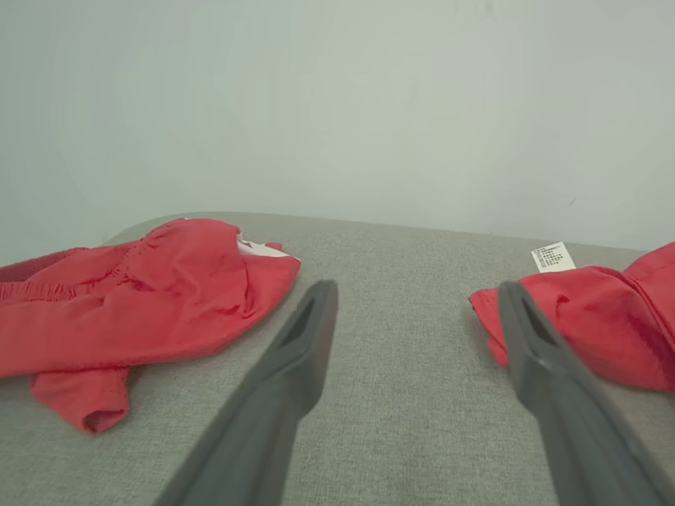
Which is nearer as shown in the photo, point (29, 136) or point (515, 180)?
point (515, 180)

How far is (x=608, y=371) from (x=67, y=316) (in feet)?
1.09

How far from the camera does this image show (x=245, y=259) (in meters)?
0.31

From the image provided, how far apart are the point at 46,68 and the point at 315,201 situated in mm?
430

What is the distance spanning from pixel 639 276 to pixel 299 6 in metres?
0.52

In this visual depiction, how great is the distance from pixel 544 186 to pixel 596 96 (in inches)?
5.52

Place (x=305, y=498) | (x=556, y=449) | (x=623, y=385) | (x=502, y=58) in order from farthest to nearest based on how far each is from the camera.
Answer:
(x=502, y=58) > (x=623, y=385) > (x=305, y=498) > (x=556, y=449)

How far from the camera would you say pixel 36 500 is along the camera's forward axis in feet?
0.63

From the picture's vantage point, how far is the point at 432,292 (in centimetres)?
32.1

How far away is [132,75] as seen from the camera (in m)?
0.63

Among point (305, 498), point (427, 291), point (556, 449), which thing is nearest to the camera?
point (556, 449)

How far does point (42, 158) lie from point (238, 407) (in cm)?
80.2

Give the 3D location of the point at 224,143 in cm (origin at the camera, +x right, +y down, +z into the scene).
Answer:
(-16.7, -16.5, 64.6)

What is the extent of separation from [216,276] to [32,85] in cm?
57.8

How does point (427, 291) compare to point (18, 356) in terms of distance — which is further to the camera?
point (427, 291)

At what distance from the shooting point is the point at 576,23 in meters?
0.49

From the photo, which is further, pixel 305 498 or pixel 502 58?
pixel 502 58

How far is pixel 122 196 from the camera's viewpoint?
714mm

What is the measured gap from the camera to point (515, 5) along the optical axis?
0.50 metres

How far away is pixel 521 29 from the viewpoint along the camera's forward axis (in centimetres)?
50.8

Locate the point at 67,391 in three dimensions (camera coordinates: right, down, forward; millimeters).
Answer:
(-143, 75, 228)

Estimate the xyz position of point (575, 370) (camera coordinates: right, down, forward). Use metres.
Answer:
(0.046, 0.022, 0.069)

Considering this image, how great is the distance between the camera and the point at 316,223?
0.48 metres
